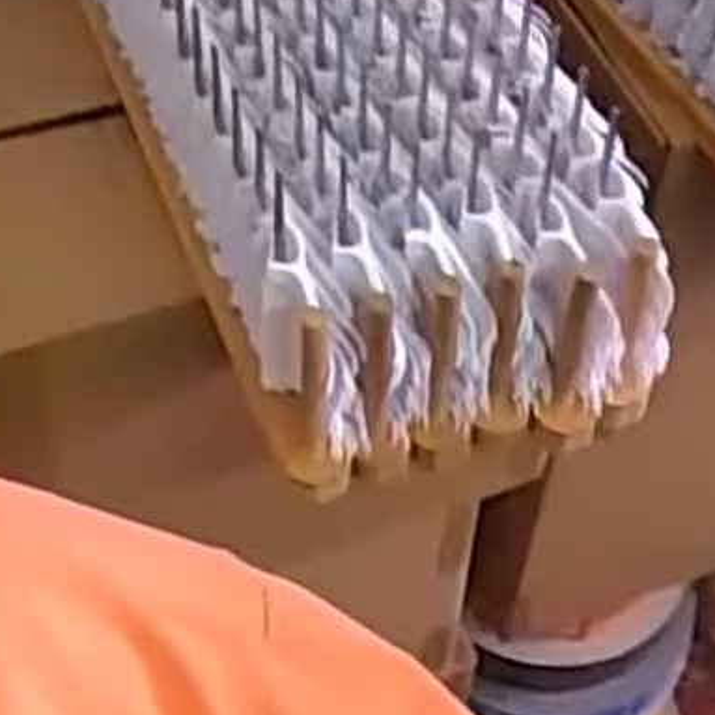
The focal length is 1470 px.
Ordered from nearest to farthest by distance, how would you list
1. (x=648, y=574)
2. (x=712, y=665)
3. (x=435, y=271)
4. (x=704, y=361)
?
(x=435, y=271) < (x=704, y=361) < (x=648, y=574) < (x=712, y=665)

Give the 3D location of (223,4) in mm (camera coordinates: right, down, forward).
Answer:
(-67, -175, 726)

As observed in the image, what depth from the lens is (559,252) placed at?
0.65m

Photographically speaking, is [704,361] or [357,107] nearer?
[357,107]

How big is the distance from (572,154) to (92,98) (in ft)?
1.06

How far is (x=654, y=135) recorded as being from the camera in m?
0.88

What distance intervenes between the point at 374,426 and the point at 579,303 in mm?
108

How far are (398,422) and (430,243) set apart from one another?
8.8cm

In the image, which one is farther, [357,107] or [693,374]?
[693,374]

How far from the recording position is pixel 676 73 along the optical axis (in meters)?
0.85

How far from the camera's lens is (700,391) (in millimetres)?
1081

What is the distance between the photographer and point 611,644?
1.35 metres

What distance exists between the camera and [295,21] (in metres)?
0.70

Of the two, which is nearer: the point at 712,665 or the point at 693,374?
the point at 693,374

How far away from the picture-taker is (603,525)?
120.2cm

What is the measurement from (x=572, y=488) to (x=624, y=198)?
0.53 m

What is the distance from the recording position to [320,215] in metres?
0.64

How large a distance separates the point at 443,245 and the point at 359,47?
5.19 inches

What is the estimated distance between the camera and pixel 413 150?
663 mm

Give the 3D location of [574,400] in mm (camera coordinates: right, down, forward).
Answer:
(101, 20, 679)

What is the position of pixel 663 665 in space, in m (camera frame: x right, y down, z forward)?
(0.290, 0.292, 1.391)

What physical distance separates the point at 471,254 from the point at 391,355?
61mm

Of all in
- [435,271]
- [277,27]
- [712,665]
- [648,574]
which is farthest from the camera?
[712,665]
